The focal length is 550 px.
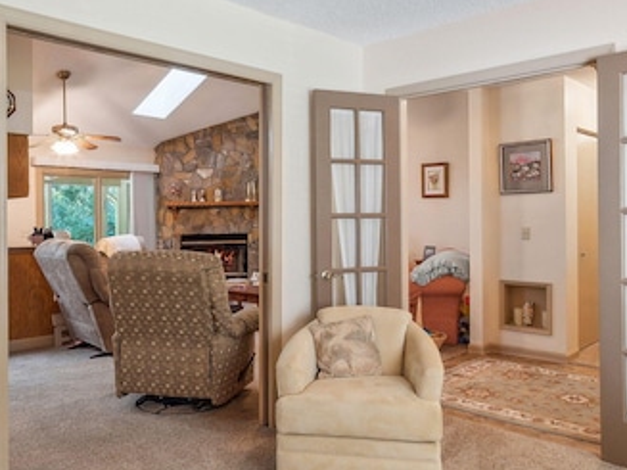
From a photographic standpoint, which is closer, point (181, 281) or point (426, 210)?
point (181, 281)

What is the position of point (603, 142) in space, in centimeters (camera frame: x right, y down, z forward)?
(153, -49, 303)

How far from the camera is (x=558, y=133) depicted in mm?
5140

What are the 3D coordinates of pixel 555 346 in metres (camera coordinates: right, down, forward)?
(2.16, 1.00, 5.15)

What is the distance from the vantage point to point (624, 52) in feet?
9.64

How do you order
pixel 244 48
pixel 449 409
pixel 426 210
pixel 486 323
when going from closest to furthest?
1. pixel 244 48
2. pixel 449 409
3. pixel 486 323
4. pixel 426 210

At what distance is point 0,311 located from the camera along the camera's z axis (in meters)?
2.26

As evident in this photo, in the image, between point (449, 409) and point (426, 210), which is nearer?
point (449, 409)

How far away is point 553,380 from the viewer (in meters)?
4.51

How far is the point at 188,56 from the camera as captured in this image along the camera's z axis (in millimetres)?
2952

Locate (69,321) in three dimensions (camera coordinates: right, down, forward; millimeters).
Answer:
(-2600, 912, 5641)

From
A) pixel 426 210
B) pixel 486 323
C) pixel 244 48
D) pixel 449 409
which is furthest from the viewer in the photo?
pixel 426 210

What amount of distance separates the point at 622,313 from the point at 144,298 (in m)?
2.83

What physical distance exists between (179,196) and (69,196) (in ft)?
5.13

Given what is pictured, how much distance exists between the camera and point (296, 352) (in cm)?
281

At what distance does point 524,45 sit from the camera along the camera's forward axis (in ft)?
11.0

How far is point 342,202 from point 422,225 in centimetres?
287

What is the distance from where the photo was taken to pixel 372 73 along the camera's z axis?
13.2ft

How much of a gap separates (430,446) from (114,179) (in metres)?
6.85

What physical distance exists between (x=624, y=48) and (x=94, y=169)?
671 centimetres

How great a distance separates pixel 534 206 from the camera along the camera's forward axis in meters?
5.33

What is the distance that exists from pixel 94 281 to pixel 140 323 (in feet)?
4.89

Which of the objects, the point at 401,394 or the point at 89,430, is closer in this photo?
the point at 401,394
